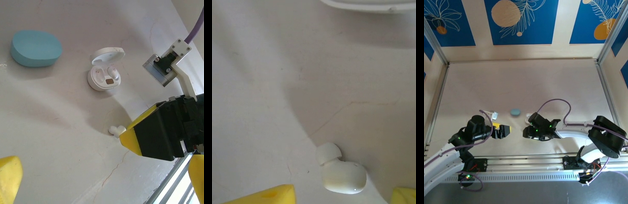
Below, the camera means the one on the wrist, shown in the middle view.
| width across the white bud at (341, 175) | 1.6 cm |
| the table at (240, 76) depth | 12.4 cm |
